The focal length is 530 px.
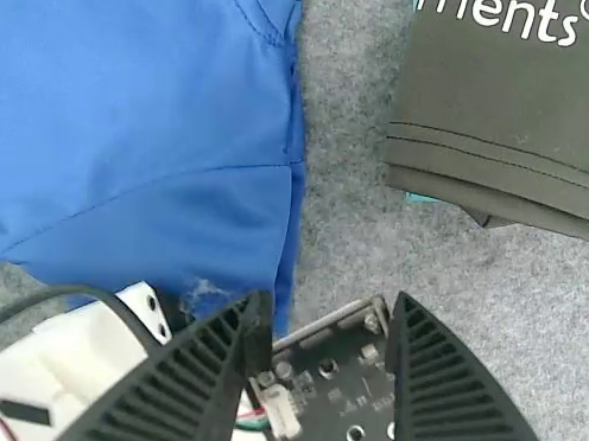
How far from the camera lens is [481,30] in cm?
21.7

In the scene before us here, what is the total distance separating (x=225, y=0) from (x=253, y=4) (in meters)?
0.01

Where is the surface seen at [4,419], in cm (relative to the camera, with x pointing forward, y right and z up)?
(12.0, -6.4, -4.4)

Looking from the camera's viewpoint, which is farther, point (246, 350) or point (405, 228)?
point (405, 228)

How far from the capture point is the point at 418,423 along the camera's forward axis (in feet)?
0.29

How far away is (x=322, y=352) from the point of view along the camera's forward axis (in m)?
0.12

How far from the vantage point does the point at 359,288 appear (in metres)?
0.28

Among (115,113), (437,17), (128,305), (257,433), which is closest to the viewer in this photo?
(257,433)

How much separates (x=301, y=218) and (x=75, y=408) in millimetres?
153

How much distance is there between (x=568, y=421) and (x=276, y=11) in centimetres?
26.0

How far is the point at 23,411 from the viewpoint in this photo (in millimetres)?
126

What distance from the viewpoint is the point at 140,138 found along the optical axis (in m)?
0.25

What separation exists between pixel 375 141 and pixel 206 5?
0.336 ft

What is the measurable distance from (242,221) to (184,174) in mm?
37

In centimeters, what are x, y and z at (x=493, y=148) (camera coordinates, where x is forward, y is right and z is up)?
(21.6, 8.1, 2.9)

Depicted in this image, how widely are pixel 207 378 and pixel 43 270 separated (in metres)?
0.17

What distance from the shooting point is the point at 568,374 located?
0.28 metres

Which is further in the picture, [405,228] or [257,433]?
[405,228]

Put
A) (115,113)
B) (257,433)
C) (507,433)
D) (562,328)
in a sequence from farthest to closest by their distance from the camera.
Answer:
1. (562,328)
2. (115,113)
3. (257,433)
4. (507,433)

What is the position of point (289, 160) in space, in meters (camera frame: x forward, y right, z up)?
(0.253, -0.003, 0.028)

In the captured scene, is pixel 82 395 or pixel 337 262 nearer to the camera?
pixel 82 395

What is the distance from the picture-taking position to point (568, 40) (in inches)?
8.46

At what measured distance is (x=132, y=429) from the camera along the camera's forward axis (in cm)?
8.6
